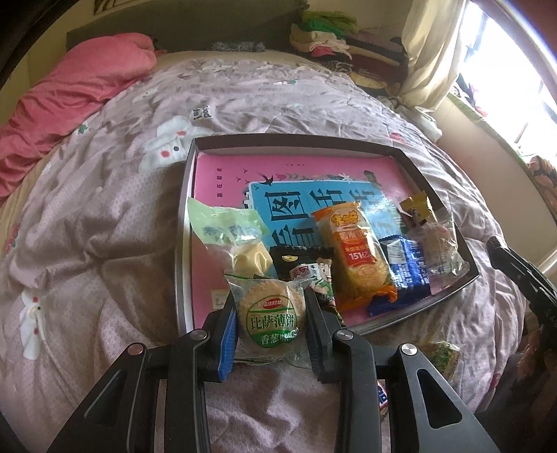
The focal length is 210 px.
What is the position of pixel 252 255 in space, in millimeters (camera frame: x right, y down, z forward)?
(-14, 11, 144)

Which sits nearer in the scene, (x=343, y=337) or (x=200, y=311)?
(x=343, y=337)

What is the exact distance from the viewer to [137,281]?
146 mm

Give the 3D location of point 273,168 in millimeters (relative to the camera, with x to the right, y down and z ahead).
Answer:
(-1, -84, 245)

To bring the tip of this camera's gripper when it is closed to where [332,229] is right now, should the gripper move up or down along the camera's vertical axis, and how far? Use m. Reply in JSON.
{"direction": "up", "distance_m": 0.043}

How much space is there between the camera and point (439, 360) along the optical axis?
12.7 cm

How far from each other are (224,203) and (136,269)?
4.07 inches

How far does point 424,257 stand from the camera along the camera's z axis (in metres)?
0.17

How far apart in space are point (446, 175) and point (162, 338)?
1.723ft

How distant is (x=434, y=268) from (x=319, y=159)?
19.3 centimetres

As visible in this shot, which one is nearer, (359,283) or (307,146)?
(359,283)

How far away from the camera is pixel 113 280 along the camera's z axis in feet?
0.48

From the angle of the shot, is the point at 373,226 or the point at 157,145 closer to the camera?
the point at 373,226

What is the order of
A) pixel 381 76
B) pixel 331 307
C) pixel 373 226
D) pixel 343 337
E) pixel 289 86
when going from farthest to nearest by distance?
pixel 381 76
pixel 289 86
pixel 373 226
pixel 331 307
pixel 343 337

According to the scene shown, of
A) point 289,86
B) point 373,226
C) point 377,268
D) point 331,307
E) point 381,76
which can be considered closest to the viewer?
point 331,307

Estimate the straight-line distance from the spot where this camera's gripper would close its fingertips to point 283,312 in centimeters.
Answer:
3.5

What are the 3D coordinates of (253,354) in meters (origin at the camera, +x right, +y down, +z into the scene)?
(-0.010, 0.058, 0.097)

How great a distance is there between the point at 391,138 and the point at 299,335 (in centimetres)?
45.3

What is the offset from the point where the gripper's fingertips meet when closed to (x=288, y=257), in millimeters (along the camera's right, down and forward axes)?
(11, -21, 26)

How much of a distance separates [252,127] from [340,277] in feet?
0.89

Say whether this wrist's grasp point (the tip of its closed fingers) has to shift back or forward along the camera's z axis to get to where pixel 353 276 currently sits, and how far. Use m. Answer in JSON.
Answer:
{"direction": "forward", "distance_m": 0.020}

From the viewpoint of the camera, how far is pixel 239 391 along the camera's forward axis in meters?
0.11

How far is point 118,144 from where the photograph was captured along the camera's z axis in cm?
24.3

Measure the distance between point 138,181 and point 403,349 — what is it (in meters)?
0.25

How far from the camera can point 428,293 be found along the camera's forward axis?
15.7cm

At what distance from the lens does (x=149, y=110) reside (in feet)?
1.04

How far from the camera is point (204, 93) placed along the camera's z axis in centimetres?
37.9
